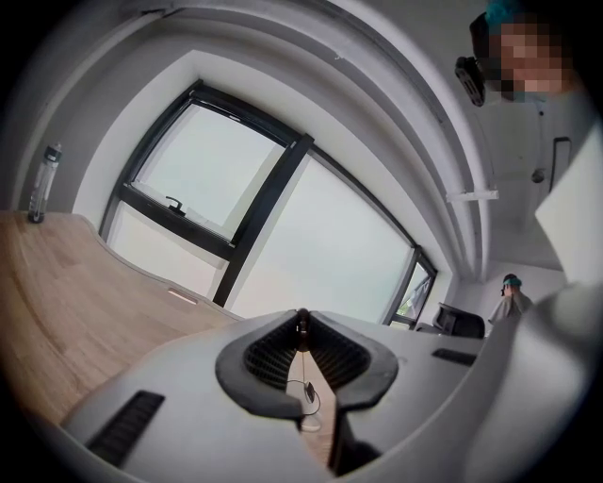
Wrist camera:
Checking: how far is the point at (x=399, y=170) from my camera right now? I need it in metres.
0.822 meters
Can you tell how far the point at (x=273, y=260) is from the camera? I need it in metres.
0.932 meters
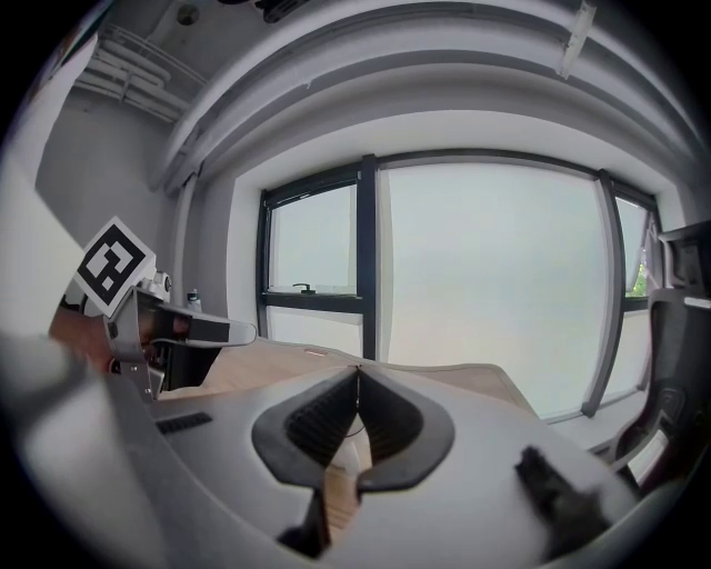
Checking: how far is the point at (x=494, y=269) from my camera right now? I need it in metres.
0.748 meters
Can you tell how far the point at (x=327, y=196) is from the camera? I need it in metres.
1.064 meters
